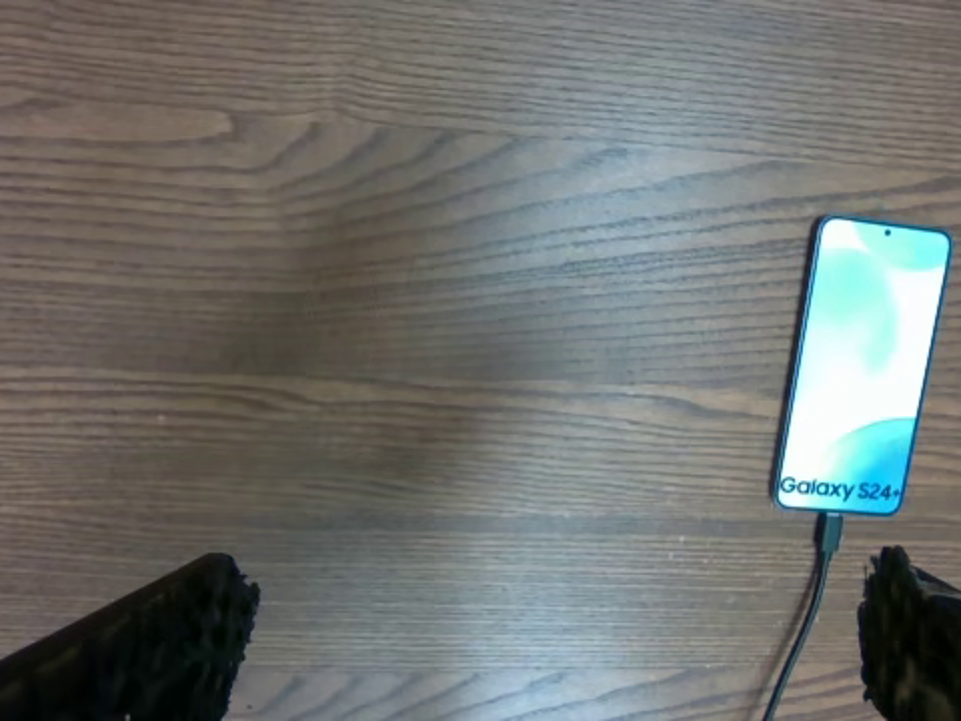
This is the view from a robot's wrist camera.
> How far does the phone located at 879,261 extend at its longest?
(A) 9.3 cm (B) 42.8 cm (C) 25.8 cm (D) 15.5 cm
(D)
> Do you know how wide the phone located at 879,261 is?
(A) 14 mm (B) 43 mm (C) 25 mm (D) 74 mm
(D)
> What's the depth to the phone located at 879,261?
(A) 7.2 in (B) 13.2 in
(B)
